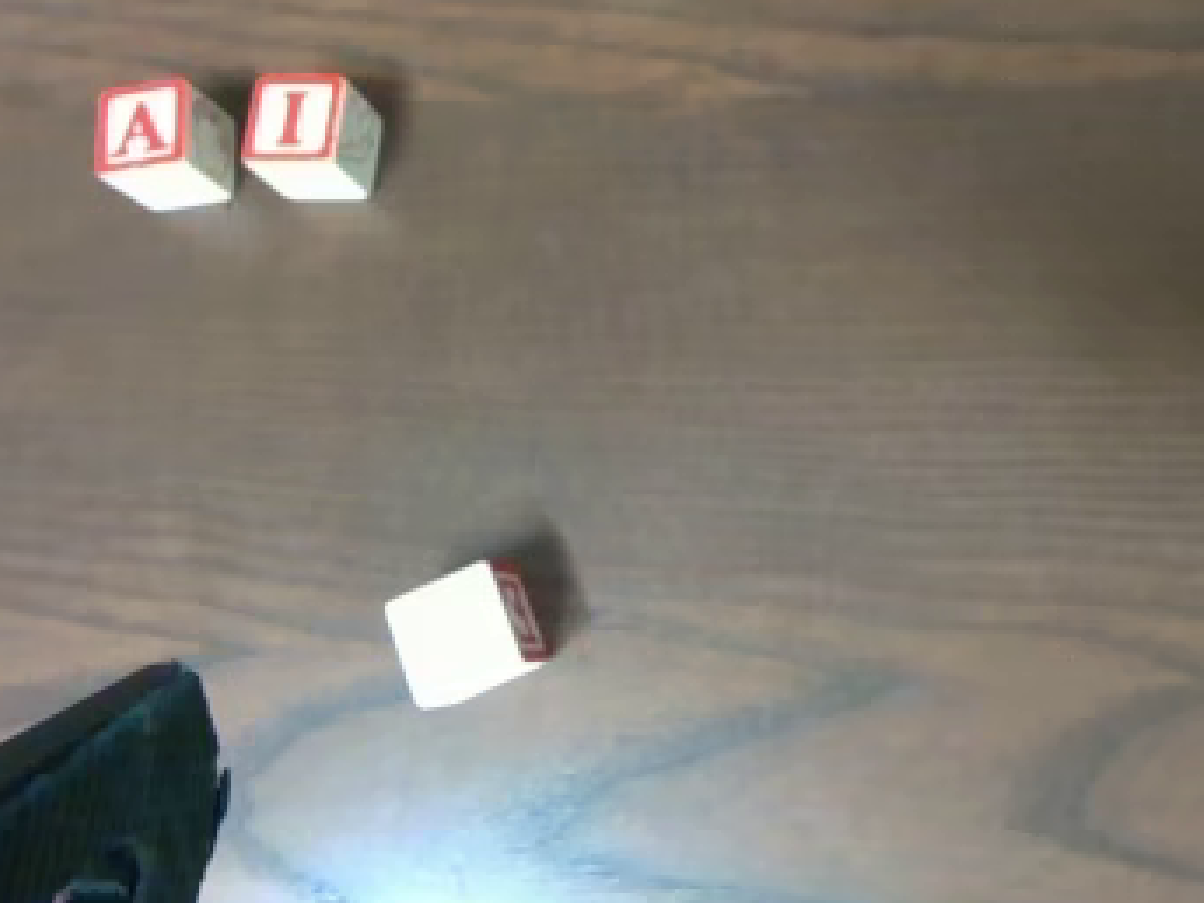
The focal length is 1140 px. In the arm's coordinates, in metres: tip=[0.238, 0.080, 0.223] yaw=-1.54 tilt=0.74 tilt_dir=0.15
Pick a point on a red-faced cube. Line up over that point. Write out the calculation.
Red-faced cube: pixel (313, 124)
Spot straight below the gripper: (845, 712)
Gap right in the picture ≈ -0.159 m
Gap up in the picture ≈ 0.171 m
Picture right, in the arm's axes = (cos(yaw), sin(yaw)) = (cos(-1.54), sin(-1.54)) = (0.031, -1.000)
Picture up, in the arm's axes = (-sin(yaw), cos(yaw)) = (1.000, 0.031)
Move = gap right · picture right + gap up · picture up = -0.159 · (0.031, -1.000) + 0.171 · (1.000, 0.031) = (0.166, 0.164) m
Target = tip + move = (0.238, 0.080) + (0.166, 0.164) = (0.404, 0.244) m
Length of the move = √(0.166² + 0.164²) = 0.233 m
Already lined up (within 0.02 m)? 0.233 ≥ 0.02, so no
